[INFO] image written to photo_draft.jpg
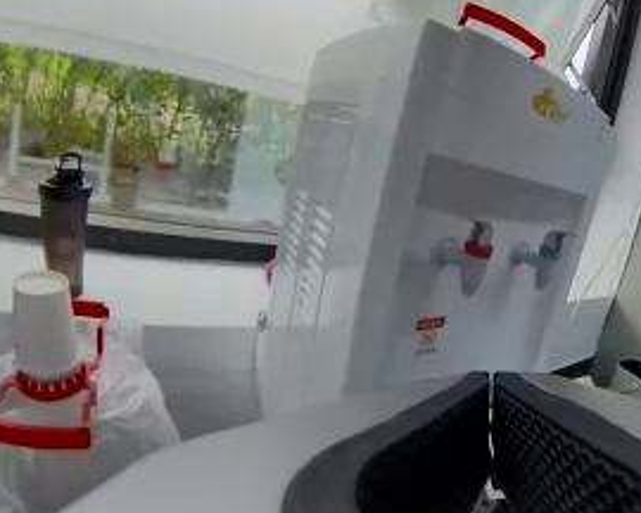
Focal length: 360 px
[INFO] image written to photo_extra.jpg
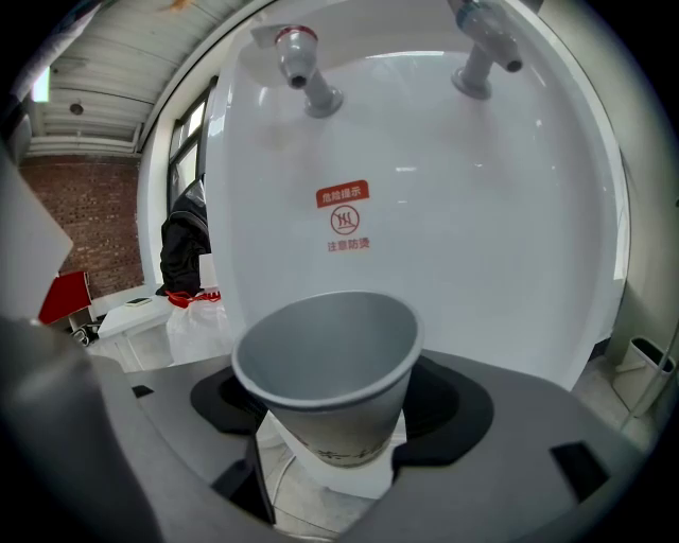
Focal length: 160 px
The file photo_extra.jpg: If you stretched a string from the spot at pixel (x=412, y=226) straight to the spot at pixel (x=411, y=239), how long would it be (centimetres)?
About 0.9 cm

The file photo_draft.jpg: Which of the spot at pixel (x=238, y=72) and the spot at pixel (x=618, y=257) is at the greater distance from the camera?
The spot at pixel (x=618, y=257)

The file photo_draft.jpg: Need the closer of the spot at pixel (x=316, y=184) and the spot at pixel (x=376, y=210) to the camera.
The spot at pixel (x=376, y=210)

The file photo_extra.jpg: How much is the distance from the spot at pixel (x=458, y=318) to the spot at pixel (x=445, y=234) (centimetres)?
About 6.4 cm

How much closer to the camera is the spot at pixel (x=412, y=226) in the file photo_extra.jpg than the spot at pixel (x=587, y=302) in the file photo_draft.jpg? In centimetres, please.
95.6 cm

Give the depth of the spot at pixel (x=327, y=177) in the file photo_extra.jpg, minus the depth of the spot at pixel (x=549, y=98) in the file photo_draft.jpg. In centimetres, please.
-14.3 cm

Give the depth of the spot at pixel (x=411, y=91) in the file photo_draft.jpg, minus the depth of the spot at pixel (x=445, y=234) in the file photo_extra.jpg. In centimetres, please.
13.0 cm

